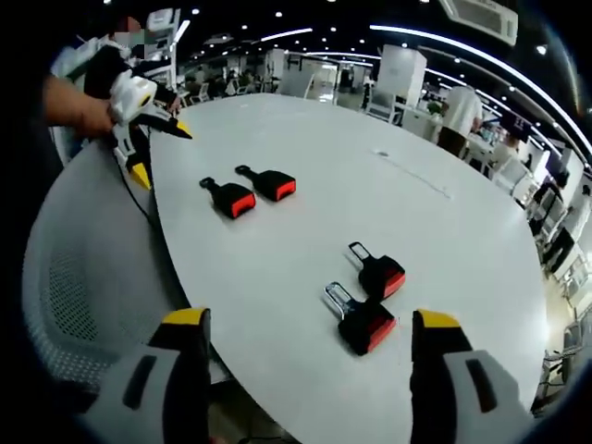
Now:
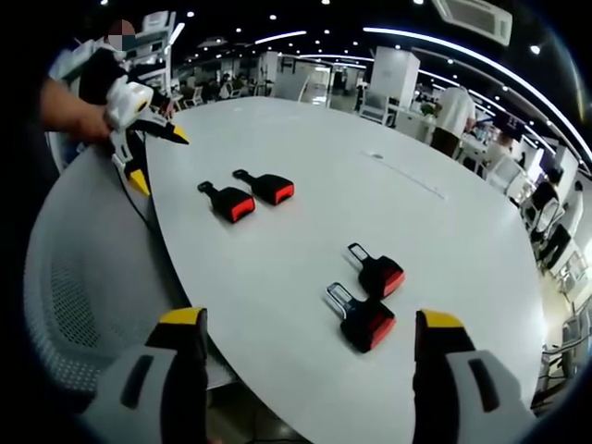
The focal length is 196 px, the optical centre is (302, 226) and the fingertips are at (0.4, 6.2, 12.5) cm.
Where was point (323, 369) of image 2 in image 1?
[319, 370]
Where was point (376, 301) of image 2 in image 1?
[376, 302]
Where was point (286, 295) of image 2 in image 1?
[287, 293]
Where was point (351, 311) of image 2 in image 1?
[349, 311]
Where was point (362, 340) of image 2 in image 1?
[359, 342]
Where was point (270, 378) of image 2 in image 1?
[265, 377]
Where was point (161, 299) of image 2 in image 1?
[160, 296]
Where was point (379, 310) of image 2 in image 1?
[379, 311]
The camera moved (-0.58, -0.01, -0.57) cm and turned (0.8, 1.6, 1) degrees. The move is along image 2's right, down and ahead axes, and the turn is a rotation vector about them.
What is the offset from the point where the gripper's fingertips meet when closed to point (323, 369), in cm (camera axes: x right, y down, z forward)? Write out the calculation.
Match in image 1: (319, 370)
Lens distortion: too large to triangulate
Estimated depth ≈ 15.8 cm
Right of the camera ≈ 2.1 cm
Down from the camera ≈ 14.3 cm
Offset = (right, down, depth) − fingertips = (2.1, 14.3, 15.8) − (0.4, 6.2, 12.5) = (1.7, 8.1, 3.3) cm
If I closed now, would that point be between the fingertips? no
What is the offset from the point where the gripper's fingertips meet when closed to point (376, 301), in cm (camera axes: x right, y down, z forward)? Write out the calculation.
Match in image 1: (376, 302)
Lens distortion: small
With the camera's turn undone = (376, 302) rotated by (-0.8, -1.6, -1) degrees = (372, 303)
Disparity in x = 372 − 376 = -4 px, too small to triangulate
Estimated depth ≈ 19.6 cm
Right of the camera ≈ 8.3 cm
Down from the camera ≈ 8.3 cm
Offset = (right, down, depth) − fingertips = (8.3, 8.3, 19.6) − (0.4, 6.2, 12.5) = (7.9, 2.1, 7.1) cm
If I closed now, would that point be between the fingertips? no
